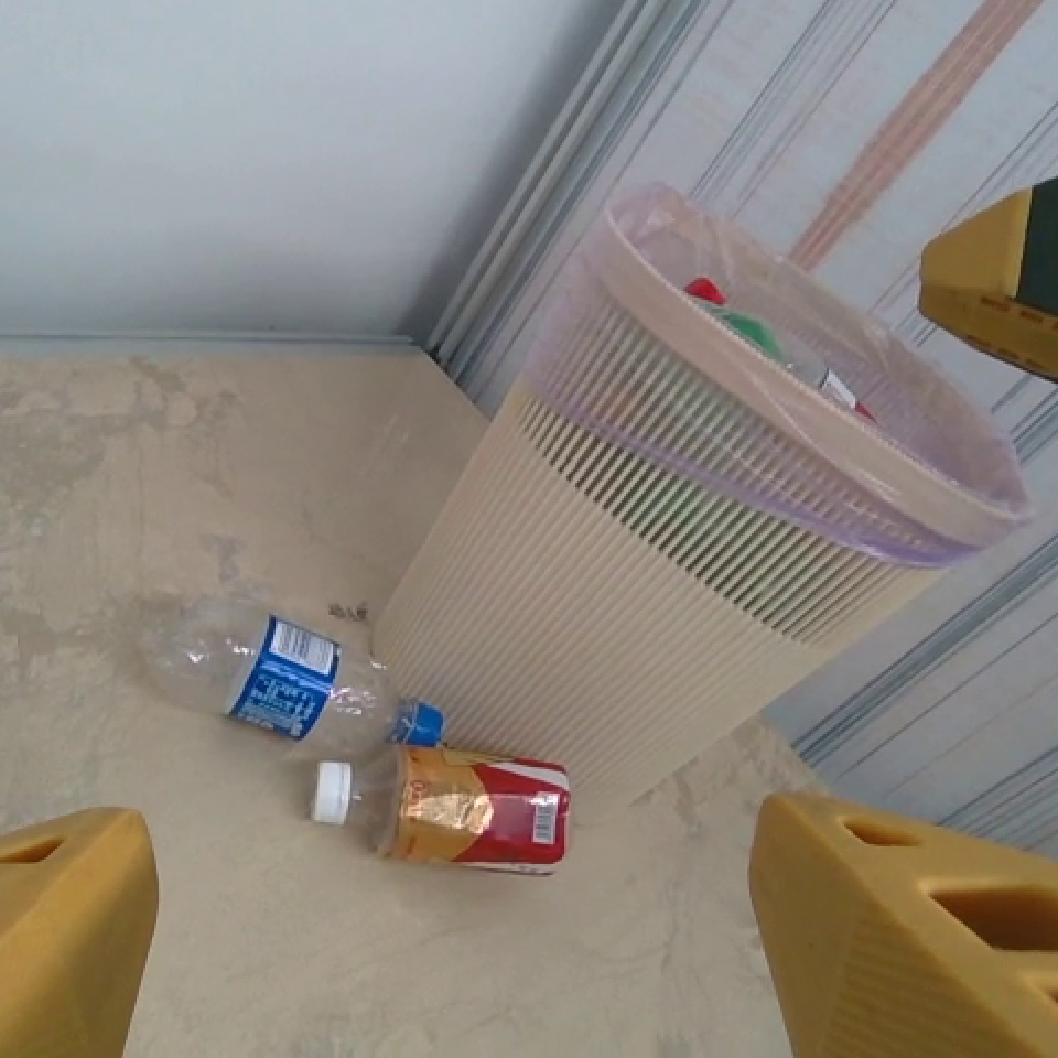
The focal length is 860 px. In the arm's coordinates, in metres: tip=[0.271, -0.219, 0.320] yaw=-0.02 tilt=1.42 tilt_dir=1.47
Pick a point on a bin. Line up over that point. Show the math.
Bin: pixel (627, 596)
Spot straight below the gripper: below the picture
Offset right in the picture ≈ 0.169 m
Offset up in the picture ≈ 0.266 m
Picture right, in the arm's axes = (cos(yaw), sin(yaw)) = (cos(-0.02), sin(-0.02)) = (1.000, -0.020)
Picture up, in the arm's axes = (-sin(yaw), cos(yaw)) = (0.020, 1.000)
Move = offset right · picture right + offset up · picture up = 0.169 · (1.000, -0.020) + 0.266 · (0.020, 1.000) = (0.174, 0.263) m
Target = tip + move = (0.271, -0.219) + (0.174, 0.263) = (0.445, 0.044) m
Length of the move = √(0.174² + 0.263²) = 0.315 m
Already lined up (within 0.02 m)? 0.315 ≥ 0.02, so no
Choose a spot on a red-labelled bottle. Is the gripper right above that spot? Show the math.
Red-labelled bottle: pixel (481, 805)
Spot straight below the gripper: below the picture
Offset right in the picture ≈ 0.149 m
Offset up in the picture ≈ 0.212 m
Picture right, in the arm's axes = (cos(yaw), sin(yaw)) = (cos(-0.02), sin(-0.02)) = (1.000, -0.020)
Picture up, in the arm's axes = (-sin(yaw), cos(yaw)) = (0.020, 1.000)
Move = offset right · picture right + offset up · picture up = 0.149 · (1.000, -0.020) + 0.212 · (0.020, 1.000) = (0.153, 0.209) m
Target = tip + move = (0.271, -0.219) + (0.153, 0.209) = (0.424, -0.010) m
Length of the move = √(0.153² + 0.209²) = 0.259 m
Lined up (within 0.02 m)? 0.259 ≥ 0.02, so no
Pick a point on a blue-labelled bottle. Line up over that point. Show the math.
Blue-labelled bottle: pixel (276, 675)
Spot straight below the gripper: below the picture
Offset right in the picture ≈ 0.034 m
Offset up in the picture ≈ 0.251 m
Picture right, in the arm's axes = (cos(yaw), sin(yaw)) = (cos(-0.02), sin(-0.02)) = (1.000, -0.020)
Picture up, in the arm's axes = (-sin(yaw), cos(yaw)) = (0.020, 1.000)
Move = offset right · picture right + offset up · picture up = 0.034 · (1.000, -0.020) + 0.251 · (0.020, 1.000) = (0.039, 0.250) m
Target = tip + move = (0.271, -0.219) + (0.039, 0.250) = (0.310, 0.031) m
Length of the move = √(0.039² + 0.250²) = 0.253 m
Already lined up (within 0.02 m)? 0.253 ≥ 0.02, so no
